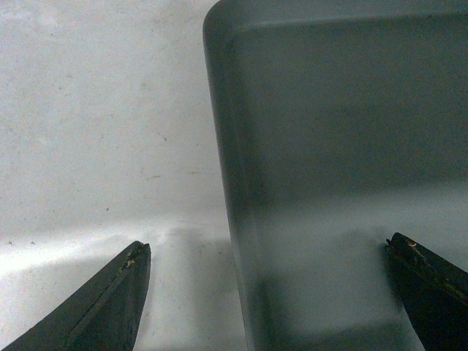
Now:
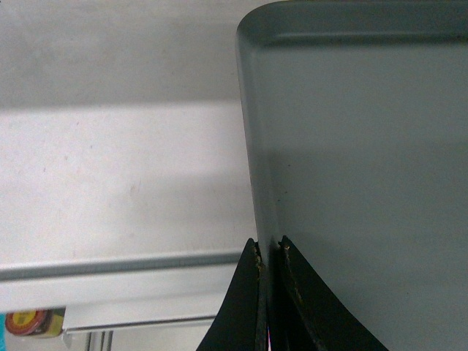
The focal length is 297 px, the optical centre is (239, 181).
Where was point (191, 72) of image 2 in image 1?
[205, 140]
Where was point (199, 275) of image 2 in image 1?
out of view
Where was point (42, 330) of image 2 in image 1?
out of view
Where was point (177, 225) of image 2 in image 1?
out of view
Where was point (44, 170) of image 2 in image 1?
out of view
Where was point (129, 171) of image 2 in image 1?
out of view
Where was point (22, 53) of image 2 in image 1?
out of view
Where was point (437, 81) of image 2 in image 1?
out of view
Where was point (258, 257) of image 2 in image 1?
on the gripper
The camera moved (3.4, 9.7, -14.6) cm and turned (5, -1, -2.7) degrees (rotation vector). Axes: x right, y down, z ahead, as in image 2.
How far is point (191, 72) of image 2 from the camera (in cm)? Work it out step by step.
In image 1: (205, 140)
Lens distortion: small
With the camera's turn undone = (205, 140) rotated by (-5, 1, 2.7) degrees = (212, 165)
Parallax in y = 165 - 72 = 93 px
Pixels from centre = 165 - 181 = -16 px
Depth = (focal length * move down - pixels from centre * move ahead) / parallax = (297 * 9.7 - (-16) * (-14.6)) / 93 = (2880.9 - 233.6) / 93 = 2647.3 / 93 = 28.5 cm
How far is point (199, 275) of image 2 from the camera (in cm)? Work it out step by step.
In image 1: out of view, so can't triangulate
Estimated depth: about 19.0 cm
